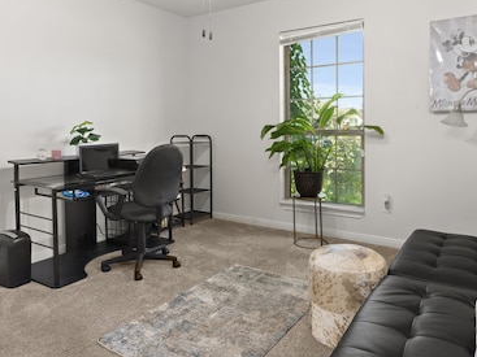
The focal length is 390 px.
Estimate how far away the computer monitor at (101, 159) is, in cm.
359.1
